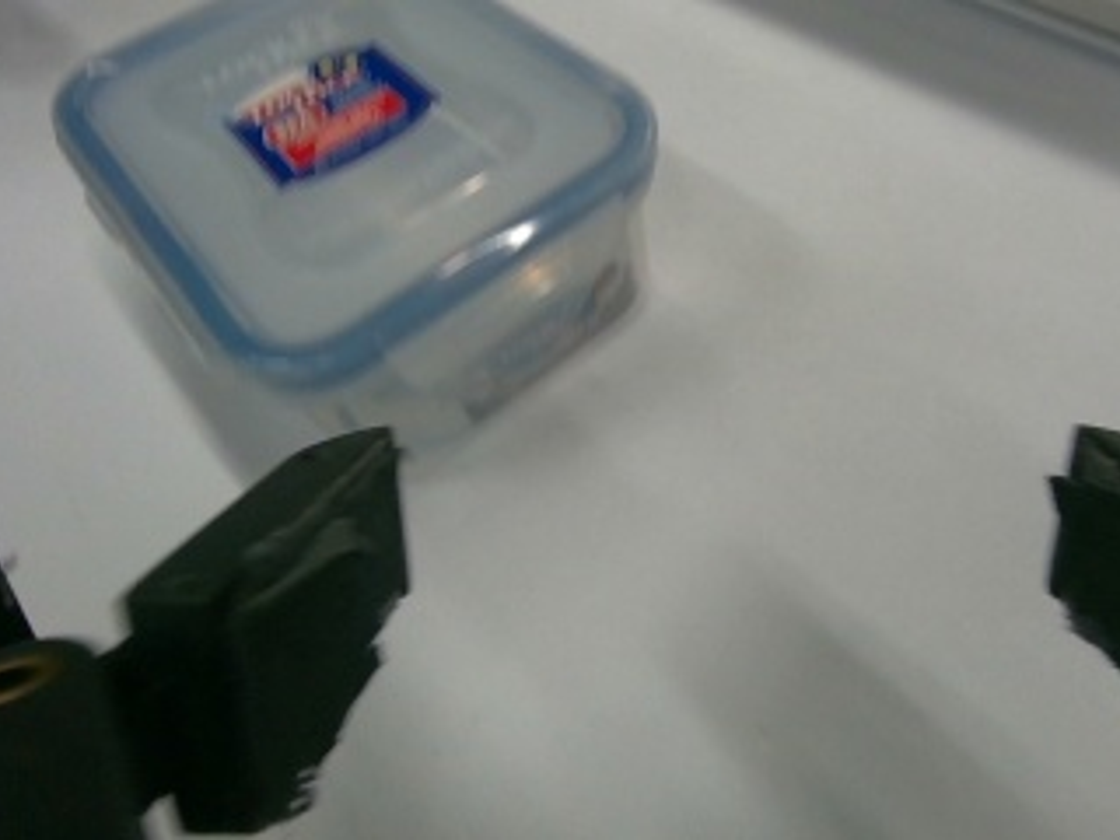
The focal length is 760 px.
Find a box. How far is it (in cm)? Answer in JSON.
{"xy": [358, 194], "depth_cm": 14.0}
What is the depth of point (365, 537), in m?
0.074
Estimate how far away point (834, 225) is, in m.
0.197
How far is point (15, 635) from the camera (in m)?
0.156
